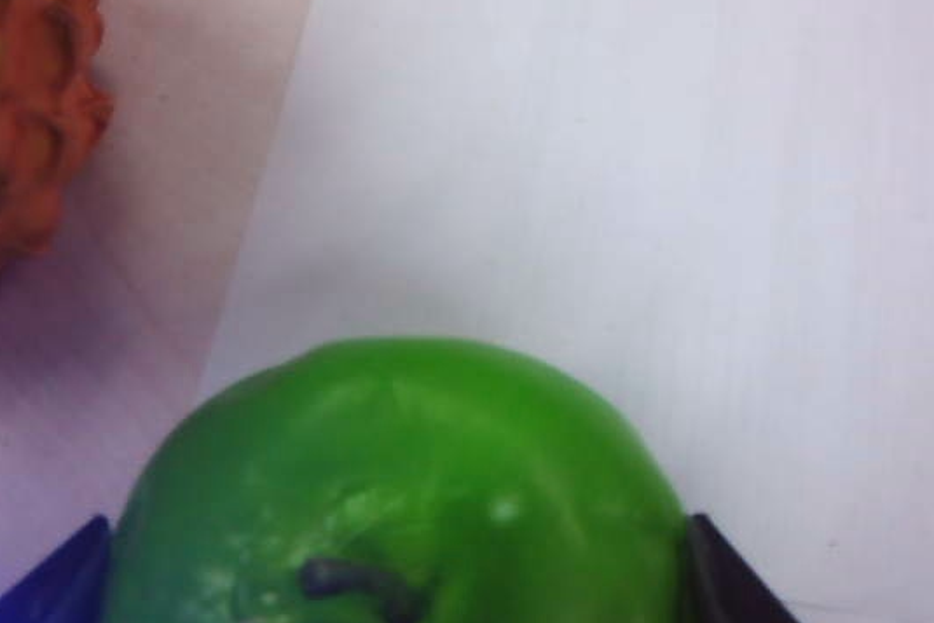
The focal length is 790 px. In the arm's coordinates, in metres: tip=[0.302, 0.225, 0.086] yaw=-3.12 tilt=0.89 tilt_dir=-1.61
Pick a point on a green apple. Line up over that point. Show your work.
Green apple: at (402, 494)
Going straight down, the gripper lands at: (398, 529)
Gap right in the picture: about 0.001 m
Gap up in the picture: about 0.004 m
Picture right, in the arm's axes = (cos(yaw), sin(yaw)) = (cos(-3.12), sin(-3.12)) = (-1.000, -0.022)
Picture up, in the arm's axes = (-sin(yaw), cos(yaw)) = (0.022, -1.000)
Move = gap right * picture right + gap up * picture up = 0.001 * (-1.000, -0.022) + 0.004 * (0.022, -1.000) = (-0.001, -0.004) m
Target = tip + move = (0.302, 0.225) + (-0.001, -0.004) = (0.301, 0.221) m
Length of the move = sqrt((-0.001)^2 + (-0.004)^2) = 0.004 m
Lined up to begin with (within 0.02 m)? 0.004 < 0.02, so yes
